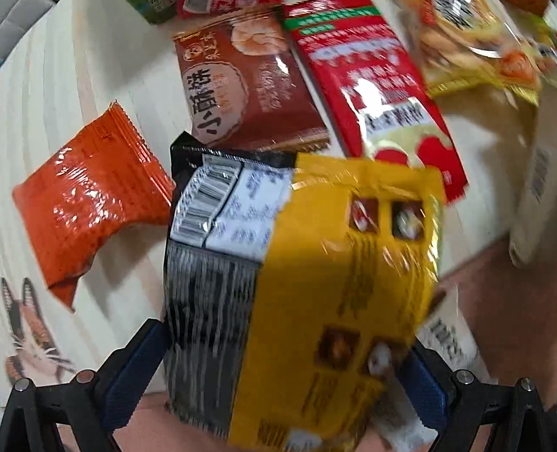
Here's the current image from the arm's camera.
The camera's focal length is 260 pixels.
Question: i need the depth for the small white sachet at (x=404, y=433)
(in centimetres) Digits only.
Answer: 11.1

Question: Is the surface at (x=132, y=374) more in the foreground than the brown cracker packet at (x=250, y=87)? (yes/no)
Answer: yes

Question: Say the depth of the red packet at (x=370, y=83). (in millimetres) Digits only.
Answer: 123

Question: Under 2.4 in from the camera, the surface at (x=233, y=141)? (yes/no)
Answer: no

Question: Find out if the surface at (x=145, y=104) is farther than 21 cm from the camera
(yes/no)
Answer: no

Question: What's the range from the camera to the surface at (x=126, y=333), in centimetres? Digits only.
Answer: 15.5

